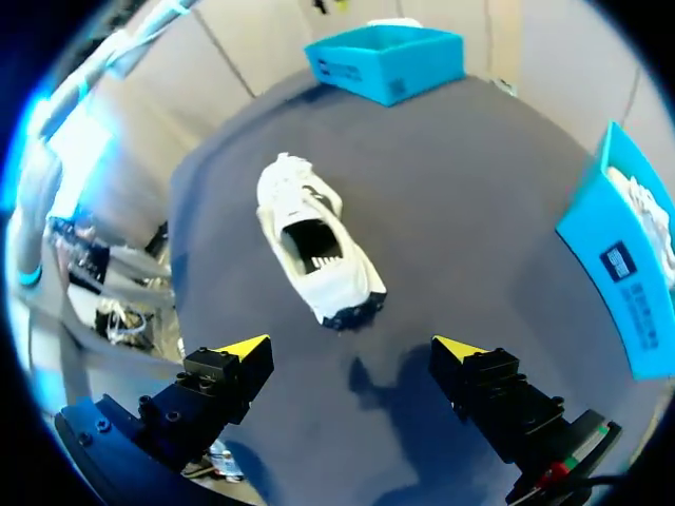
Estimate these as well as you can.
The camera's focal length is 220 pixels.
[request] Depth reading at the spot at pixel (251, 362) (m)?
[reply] Around 0.090 m.
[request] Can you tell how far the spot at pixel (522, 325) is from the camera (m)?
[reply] Its depth is about 0.209 m.
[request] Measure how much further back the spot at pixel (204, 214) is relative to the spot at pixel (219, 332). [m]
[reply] Just about 0.126 m.
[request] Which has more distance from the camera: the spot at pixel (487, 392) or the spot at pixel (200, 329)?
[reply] I think the spot at pixel (200, 329).
